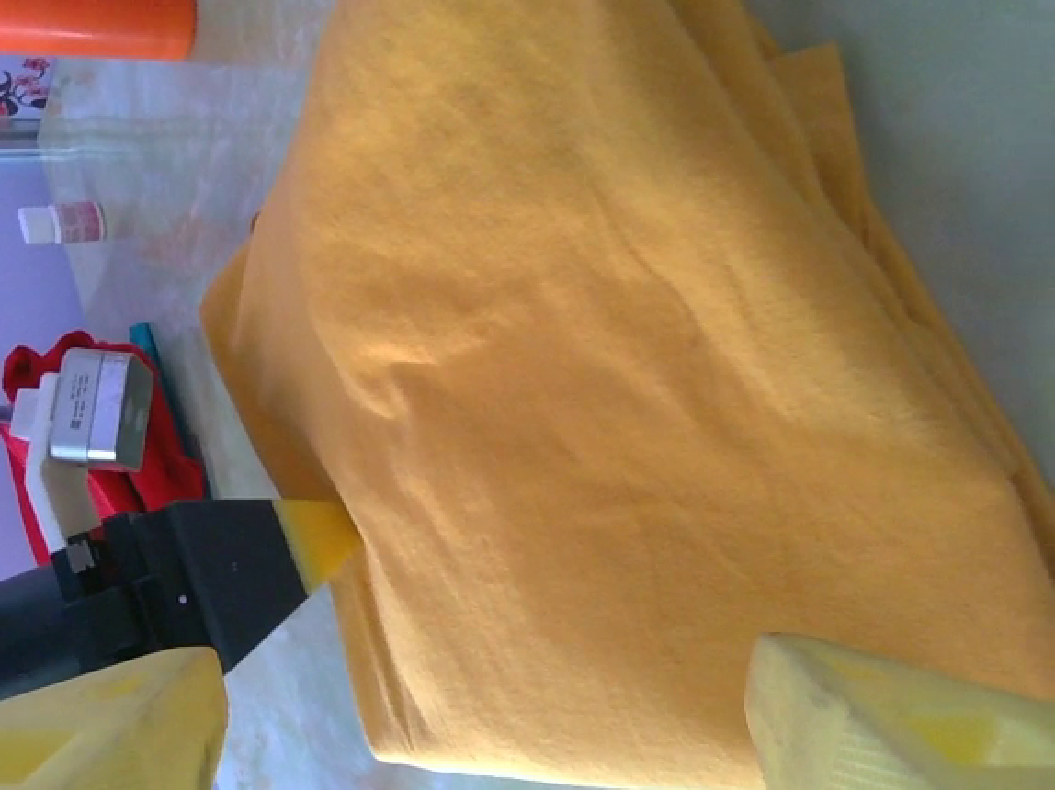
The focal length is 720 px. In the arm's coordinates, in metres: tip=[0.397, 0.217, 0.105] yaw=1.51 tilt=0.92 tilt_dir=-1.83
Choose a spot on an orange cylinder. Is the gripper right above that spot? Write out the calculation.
Orange cylinder: pixel (125, 6)
Where the gripper would land: (779, 516)
Offset right in the image ≈ -0.293 m
Offset up in the image ≈ 0.143 m
Image right, in the arm's axes = (cos(yaw), sin(yaw)) = (cos(1.51), sin(1.51)) = (0.061, 0.998)
Image up, in the arm's axes = (-sin(yaw), cos(yaw)) = (-0.998, 0.061)
Move = offset right × image right + offset up × image up = -0.293 × (0.061, 0.998) + 0.143 × (-0.998, 0.061) = (-0.161, -0.284) m
Target = tip + move = (0.397, 0.217) + (-0.161, -0.284) = (0.236, -0.067) m
Distance to move = √((-0.161)² + (-0.284)²) = 0.326 m
Lined up (within 0.02 m)? 0.326 ≥ 0.02, so no
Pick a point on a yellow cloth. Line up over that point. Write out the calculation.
Yellow cloth: pixel (570, 302)
Where the gripper would land: (779, 516)
Offset right in the image ≈ -0.042 m
Offset up in the image ≈ 0.038 m
Image right, in the arm's axes = (cos(yaw), sin(yaw)) = (cos(1.51), sin(1.51)) = (0.061, 0.998)
Image up, in the arm's axes = (-sin(yaw), cos(yaw)) = (-0.998, 0.061)
Move = offset right × image right + offset up × image up = -0.042 × (0.061, 0.998) + 0.038 × (-0.998, 0.061) = (-0.040, -0.040) m
Target = tip + move = (0.397, 0.217) + (-0.040, -0.040) = (0.357, 0.177) m
Distance to move = √((-0.040)² + (-0.040)²) = 0.057 m
Lined up before moving (within 0.02 m)? 0.057 ≥ 0.02, so no
